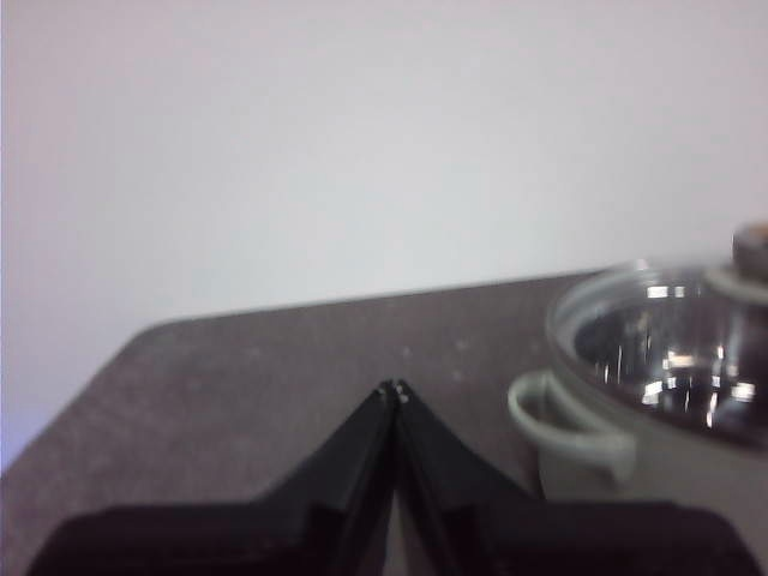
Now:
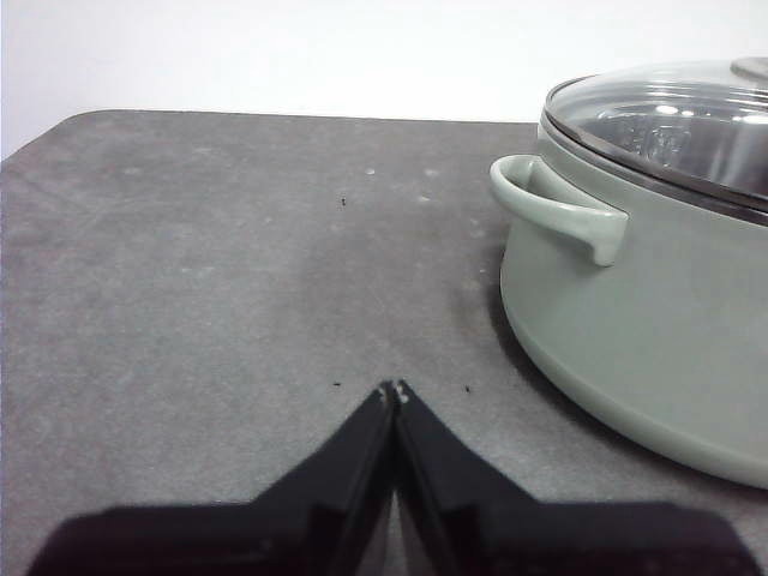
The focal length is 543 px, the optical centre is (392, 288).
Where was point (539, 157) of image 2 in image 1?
[551, 373]
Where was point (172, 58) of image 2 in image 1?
[223, 270]
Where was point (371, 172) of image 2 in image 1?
[406, 353]
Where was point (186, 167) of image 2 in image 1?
[241, 372]
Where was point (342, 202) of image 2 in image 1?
hidden
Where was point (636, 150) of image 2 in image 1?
[643, 335]
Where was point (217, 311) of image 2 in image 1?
hidden
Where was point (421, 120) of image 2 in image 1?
[447, 289]
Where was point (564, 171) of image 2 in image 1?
[572, 393]
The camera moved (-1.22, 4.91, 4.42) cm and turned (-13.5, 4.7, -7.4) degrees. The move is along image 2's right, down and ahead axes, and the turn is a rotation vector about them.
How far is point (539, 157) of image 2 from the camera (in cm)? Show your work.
Same point in image 1: (551, 373)
Lens distortion: small
With the camera's turn undone = (551, 373) rotated by (13.5, -4.7, 7.4) degrees = (498, 260)
Disparity in y = 260 − 157 = 103 px
Pixels from centre = 260 − 288 = -28 px
Depth = (focal length × move down − pixels from centre × move ahead) ÷ disparity = (543 × 4.91 − (-28) × 4.42) ÷ 103 = (2666.13 − (-123.76)) ÷ 103 = 2789.89 ÷ 103 = 27.1 cm
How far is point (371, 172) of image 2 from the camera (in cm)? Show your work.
Same point in image 1: (406, 353)
Lens distortion: small
With the camera's turn undone = (406, 353) rotated by (13.5, -4.7, 7.4) degrees = (361, 223)
Disparity in y = 223 − 172 = 51 px
Pixels from centre = 223 − 288 = -65 px
Depth = (focal length × move down − pixels from centre × move ahead) ÷ disparity = (543 × 4.91 − (-65) × 4.42) ÷ 51 = (2666.13 − (-287.3)) ÷ 51 = 2953.43 ÷ 51 = 57.9 cm
